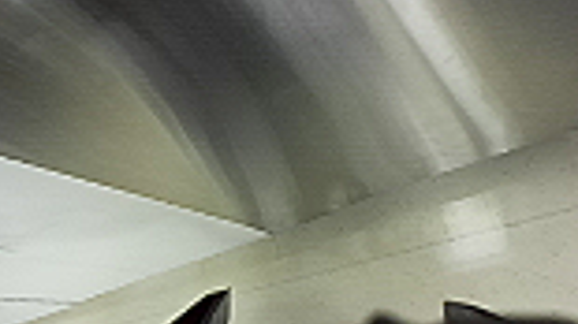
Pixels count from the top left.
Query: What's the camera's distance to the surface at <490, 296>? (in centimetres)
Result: 62.6 cm.
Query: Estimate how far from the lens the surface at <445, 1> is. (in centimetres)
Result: 31.0 cm.
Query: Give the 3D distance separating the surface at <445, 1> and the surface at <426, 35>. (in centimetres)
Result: 3.6 cm.
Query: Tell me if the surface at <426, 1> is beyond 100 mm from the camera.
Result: Yes.
